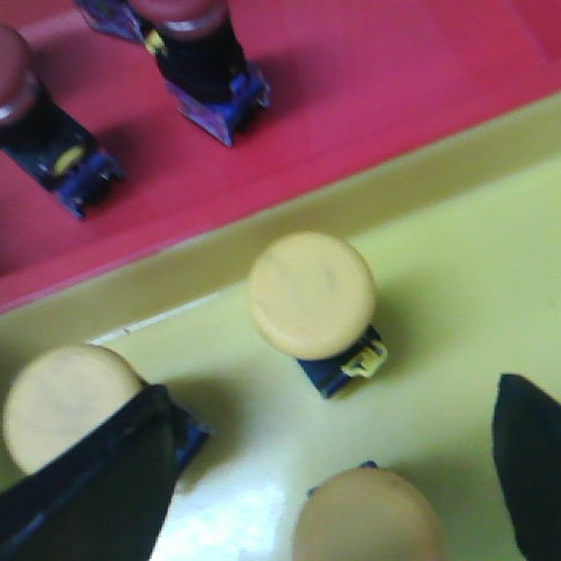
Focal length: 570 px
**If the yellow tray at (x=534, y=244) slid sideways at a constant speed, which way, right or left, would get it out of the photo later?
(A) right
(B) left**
(B)

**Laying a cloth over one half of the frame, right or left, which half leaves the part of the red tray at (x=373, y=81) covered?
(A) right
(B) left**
(A)

